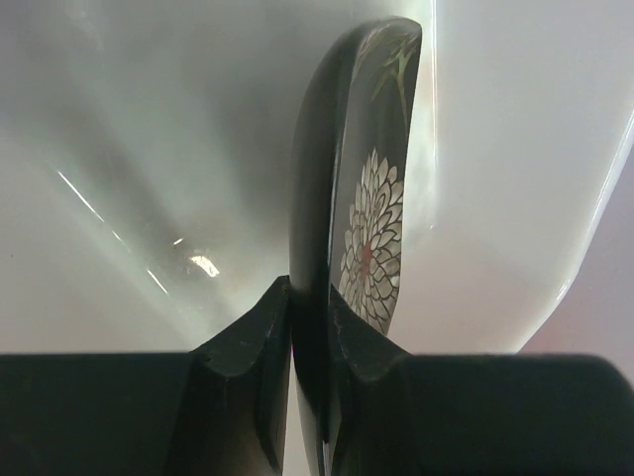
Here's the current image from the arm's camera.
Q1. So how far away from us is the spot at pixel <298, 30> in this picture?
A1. The camera is 7.7 in from the spot at pixel <298, 30>.

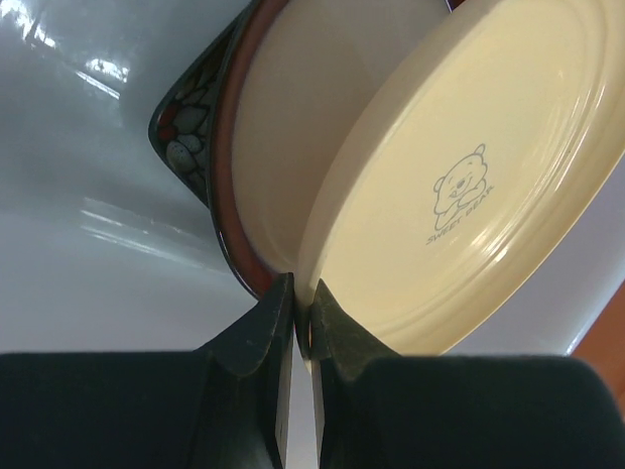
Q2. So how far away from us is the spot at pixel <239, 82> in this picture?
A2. The camera is 5.7 in from the spot at pixel <239, 82>.

